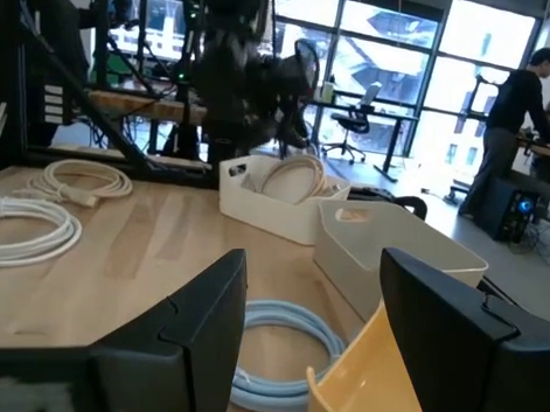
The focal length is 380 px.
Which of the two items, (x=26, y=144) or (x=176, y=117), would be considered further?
(x=176, y=117)

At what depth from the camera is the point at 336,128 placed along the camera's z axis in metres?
4.430

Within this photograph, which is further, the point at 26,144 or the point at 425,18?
the point at 425,18

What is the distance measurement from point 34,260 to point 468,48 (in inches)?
195.37

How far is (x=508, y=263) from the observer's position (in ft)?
9.543

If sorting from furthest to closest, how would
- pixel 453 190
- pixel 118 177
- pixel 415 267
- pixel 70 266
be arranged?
pixel 453 190, pixel 118 177, pixel 70 266, pixel 415 267

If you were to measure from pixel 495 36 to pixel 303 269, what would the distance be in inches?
193.47

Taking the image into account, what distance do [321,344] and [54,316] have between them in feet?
0.813

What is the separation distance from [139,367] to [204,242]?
49.3 centimetres

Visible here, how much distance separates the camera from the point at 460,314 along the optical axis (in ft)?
0.219

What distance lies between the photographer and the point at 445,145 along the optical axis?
4.543 meters

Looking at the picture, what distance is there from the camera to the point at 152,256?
47.0cm

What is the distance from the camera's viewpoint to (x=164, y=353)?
56mm

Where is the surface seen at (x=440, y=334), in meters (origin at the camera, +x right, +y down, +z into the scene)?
(0.033, 0.025, 0.074)

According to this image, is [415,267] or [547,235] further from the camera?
[547,235]

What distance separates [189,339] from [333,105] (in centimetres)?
436.1

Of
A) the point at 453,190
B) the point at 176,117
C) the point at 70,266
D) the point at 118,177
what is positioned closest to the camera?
the point at 70,266

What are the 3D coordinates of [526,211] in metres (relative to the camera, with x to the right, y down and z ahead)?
(2.237, 0.052, 3.281)

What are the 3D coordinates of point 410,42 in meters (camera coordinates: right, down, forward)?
(1.548, -1.866, 4.250)

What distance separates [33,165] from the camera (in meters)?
0.675

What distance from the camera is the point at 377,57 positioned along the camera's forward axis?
14.112ft

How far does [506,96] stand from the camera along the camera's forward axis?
326.9 cm

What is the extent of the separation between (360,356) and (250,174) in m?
0.420
